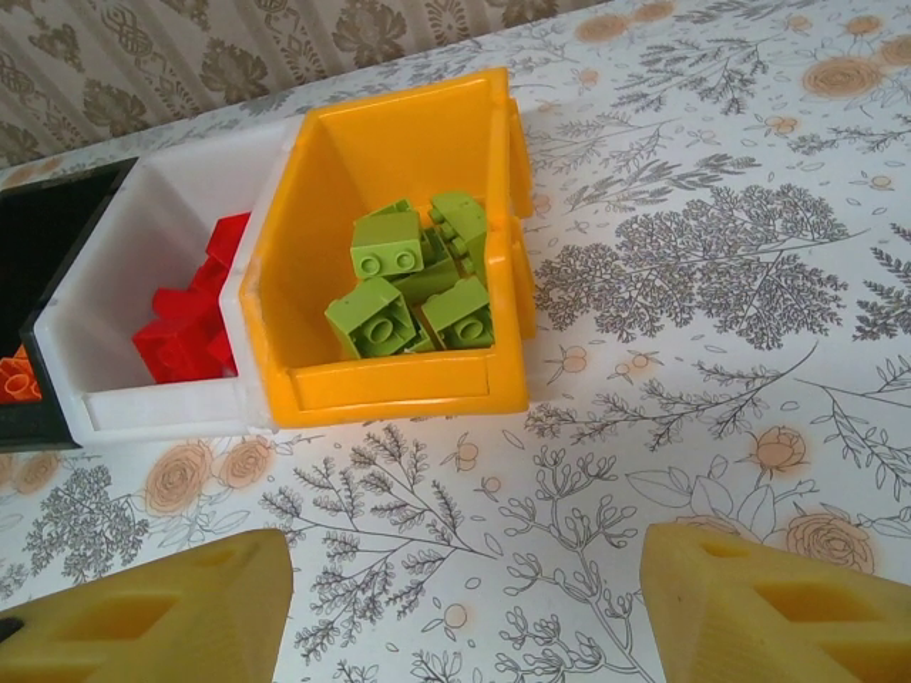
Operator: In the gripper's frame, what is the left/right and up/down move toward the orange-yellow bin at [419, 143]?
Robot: Slide 2.2 centimetres to the left and 4.0 centimetres up.
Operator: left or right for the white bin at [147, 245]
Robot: Going by the photo, left.
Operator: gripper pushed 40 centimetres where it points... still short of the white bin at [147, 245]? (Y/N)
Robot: N
